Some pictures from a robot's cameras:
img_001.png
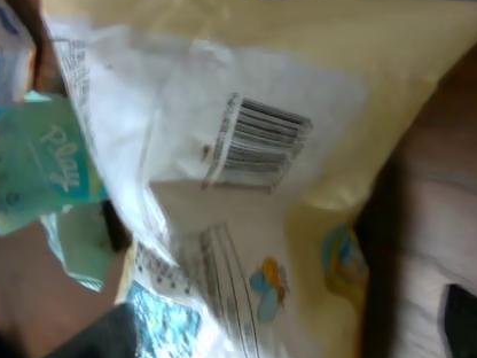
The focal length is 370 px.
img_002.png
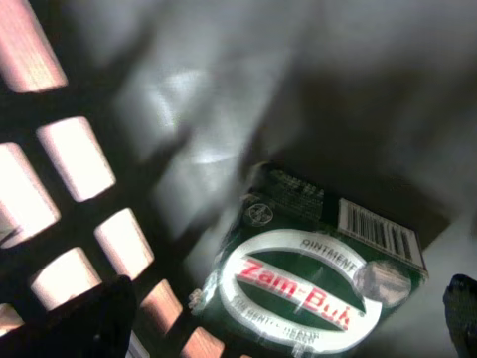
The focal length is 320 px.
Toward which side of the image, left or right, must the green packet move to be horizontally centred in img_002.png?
left
